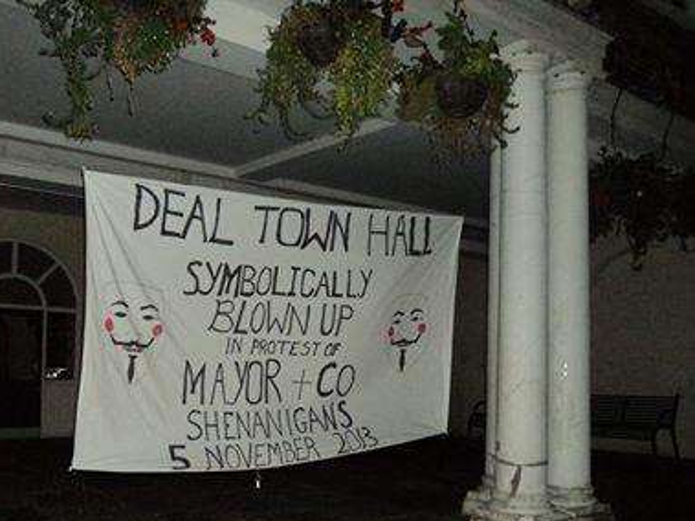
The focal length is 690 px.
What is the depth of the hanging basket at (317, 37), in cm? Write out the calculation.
Edge pixels: (320, 14), (320, 68)
Real size ≈ 28.9 cm
Apparent size = 68 - 14 = 54 px
Depth = focal length × real size / apparent size = 690 × 28.9 / 54 = 369.3 cm
